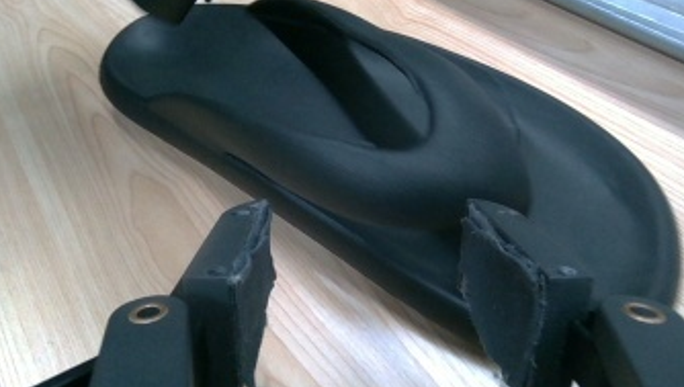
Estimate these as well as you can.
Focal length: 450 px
[request] how far the black slip-on shoe at <359, 119> from the spot at <74, 277>
[a] 9.4 cm [b] 14.3 cm [c] 21.9 cm [d] 33.4 cm
[reply] [b] 14.3 cm
[request] The spot at <74, 277> vs the black slip-on shoe at <359, 119>, which is nearer the lens?
[a] the black slip-on shoe at <359, 119> [b] the spot at <74, 277>
[reply] [a] the black slip-on shoe at <359, 119>
[request] How far do you reckon the spot at <58, 322> is from the spot at <674, 226>?
[a] 12.8 cm [b] 24.4 cm [c] 46.5 cm
[reply] [b] 24.4 cm
[request] Less than 30 cm from the camera: is that where the spot at <60, 347> is?
[a] No [b] Yes
[reply] [b] Yes
[request] In this image, which is closer: the spot at <222, 369> or the spot at <437, 316>?
[a] the spot at <222, 369> [b] the spot at <437, 316>
[reply] [a] the spot at <222, 369>
[request] What depth would a depth sensor at the camera report for the spot at <631, 230>?
[a] 10.4 cm [b] 22.3 cm [c] 7.1 cm [d] 15.2 cm
[reply] [d] 15.2 cm
[request] Work out how far the spot at <631, 230> is from the spot at <60, 347>.
[a] 21.9 cm [b] 42.4 cm [c] 11.3 cm
[reply] [a] 21.9 cm
